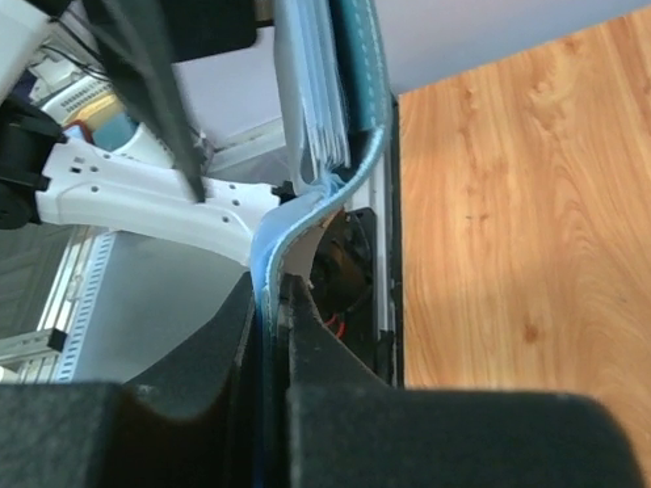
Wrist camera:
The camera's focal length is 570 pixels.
Q1. Tell me how far into the scene the spot at (231,386) sits, measured from the camera. In inches, please.
A1. 3.1

Q2. Calculate the distance from the spot at (118,78) to the spot at (420,109). In inches, please.
A2. 21.4

Q3. Say the depth of the spot at (410,297). In inches, please.
A3. 22.2

Q4. Give the depth of the spot at (420,109) relative to the camera. In inches, please.
A4. 27.1

Q5. I need the actual distance from the spot at (410,297) to the spot at (231,386), not the on-screen one. In inches, please.
A5. 19.6

Q6. How far is the spot at (343,287) from the spot at (204,47) (inches)?
A6. 14.5

Q7. How much distance separates the camera from the spot at (343,287) (inches)?
A7. 21.7

